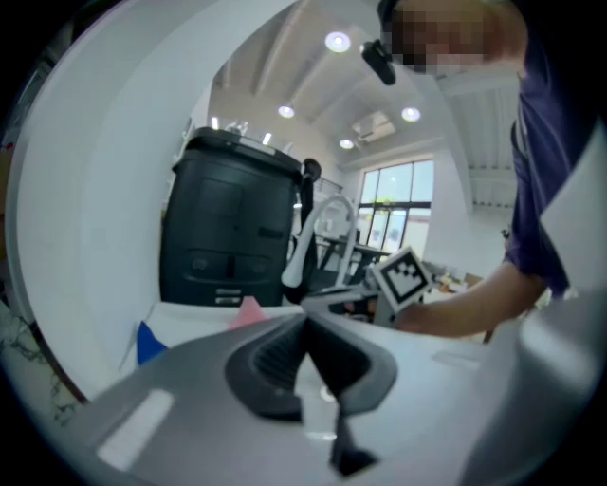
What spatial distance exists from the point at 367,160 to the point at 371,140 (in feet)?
2.689

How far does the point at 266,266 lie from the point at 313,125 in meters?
6.290

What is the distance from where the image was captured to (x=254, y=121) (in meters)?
4.000

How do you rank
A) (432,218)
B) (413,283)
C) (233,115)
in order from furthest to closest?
(233,115) > (432,218) > (413,283)

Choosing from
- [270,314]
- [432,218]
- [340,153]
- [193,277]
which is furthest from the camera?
[340,153]

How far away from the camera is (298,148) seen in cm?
504.7

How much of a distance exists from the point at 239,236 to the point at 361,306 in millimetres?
462

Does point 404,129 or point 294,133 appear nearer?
point 404,129

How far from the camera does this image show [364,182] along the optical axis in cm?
572.7

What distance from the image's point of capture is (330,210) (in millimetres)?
6587

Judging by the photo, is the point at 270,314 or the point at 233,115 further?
the point at 233,115

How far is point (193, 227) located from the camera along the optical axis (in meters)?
0.413

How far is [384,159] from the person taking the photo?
15.100 feet

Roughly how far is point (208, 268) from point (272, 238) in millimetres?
273

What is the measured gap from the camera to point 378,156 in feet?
15.085

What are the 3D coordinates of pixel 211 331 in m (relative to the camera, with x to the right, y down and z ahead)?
(-0.202, 0.199, 0.250)

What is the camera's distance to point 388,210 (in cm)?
471.9

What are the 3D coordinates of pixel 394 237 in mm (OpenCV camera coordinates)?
(3107, -122, 4445)

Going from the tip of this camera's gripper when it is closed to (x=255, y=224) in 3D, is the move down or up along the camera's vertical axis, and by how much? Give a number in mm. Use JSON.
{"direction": "up", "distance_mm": 118}

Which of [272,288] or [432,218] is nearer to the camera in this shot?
[272,288]

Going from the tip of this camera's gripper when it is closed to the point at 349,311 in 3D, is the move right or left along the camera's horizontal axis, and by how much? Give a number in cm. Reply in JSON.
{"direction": "right", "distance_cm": 5.7}

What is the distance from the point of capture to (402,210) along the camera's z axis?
4253 mm

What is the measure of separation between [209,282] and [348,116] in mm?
5980

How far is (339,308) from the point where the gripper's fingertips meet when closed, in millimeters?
100

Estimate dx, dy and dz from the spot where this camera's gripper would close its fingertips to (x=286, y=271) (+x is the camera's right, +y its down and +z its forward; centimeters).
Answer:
(-3.4, -0.6, 10.4)

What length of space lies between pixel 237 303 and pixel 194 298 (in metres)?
0.169

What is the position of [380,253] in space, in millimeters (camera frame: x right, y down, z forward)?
(353, 58, 607)
